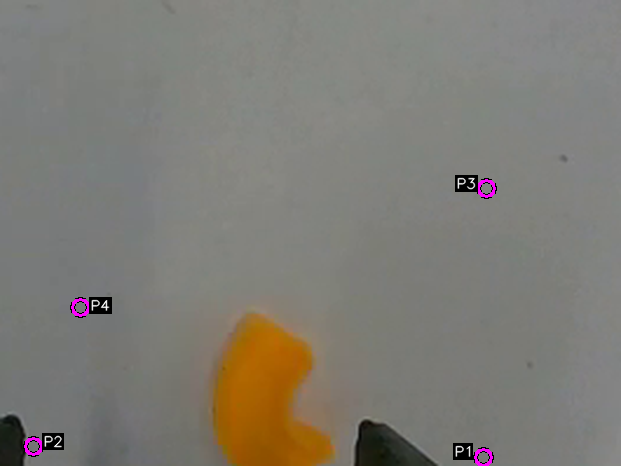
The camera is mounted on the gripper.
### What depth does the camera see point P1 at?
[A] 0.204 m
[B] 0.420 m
[A] 0.204 m

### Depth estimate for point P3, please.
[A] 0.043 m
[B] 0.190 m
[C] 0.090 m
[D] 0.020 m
[B] 0.190 m

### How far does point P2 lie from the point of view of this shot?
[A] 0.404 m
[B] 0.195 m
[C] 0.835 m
[B] 0.195 m

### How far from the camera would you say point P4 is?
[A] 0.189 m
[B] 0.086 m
[A] 0.189 m

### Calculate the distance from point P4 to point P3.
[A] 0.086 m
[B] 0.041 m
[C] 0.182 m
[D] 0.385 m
[A] 0.086 m

